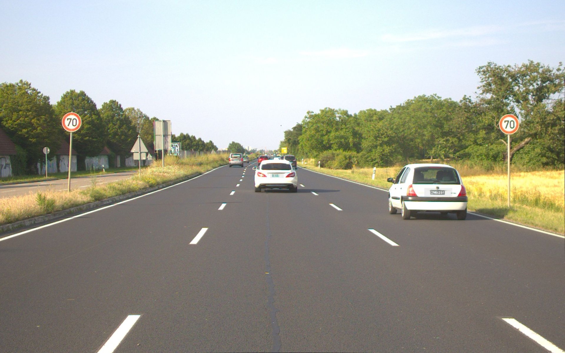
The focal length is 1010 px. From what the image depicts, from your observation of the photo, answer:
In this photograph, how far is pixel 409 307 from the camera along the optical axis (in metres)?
10.5

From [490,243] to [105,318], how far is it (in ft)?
34.5

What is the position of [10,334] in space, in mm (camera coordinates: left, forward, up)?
(2344, 8759, -1390)

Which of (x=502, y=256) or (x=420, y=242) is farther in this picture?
(x=420, y=242)

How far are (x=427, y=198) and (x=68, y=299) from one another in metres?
14.2

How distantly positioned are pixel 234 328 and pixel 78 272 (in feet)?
16.9

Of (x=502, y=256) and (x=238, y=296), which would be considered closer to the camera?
(x=238, y=296)

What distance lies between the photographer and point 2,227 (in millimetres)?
19880

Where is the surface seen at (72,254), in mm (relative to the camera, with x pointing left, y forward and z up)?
(3272, 15861, -1277)

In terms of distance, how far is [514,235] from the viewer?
65.8 feet

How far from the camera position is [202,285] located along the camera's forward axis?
477 inches

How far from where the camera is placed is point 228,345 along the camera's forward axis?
8199mm

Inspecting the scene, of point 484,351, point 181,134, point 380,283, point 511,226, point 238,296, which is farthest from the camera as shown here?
point 181,134

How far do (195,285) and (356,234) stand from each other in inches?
332

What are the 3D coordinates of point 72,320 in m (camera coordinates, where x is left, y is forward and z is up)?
(1.94, 9.38, -1.37)

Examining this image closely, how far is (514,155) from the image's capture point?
248ft

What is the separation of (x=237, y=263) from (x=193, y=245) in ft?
10.4

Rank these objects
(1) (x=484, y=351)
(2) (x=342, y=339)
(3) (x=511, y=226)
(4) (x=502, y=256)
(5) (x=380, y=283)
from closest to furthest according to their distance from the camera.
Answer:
1. (1) (x=484, y=351)
2. (2) (x=342, y=339)
3. (5) (x=380, y=283)
4. (4) (x=502, y=256)
5. (3) (x=511, y=226)

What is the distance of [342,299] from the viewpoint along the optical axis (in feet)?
35.7

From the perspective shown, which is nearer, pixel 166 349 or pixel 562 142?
pixel 166 349

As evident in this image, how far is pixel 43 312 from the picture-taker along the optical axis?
10010 mm

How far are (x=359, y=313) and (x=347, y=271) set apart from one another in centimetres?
356

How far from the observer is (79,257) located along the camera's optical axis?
15.4 metres
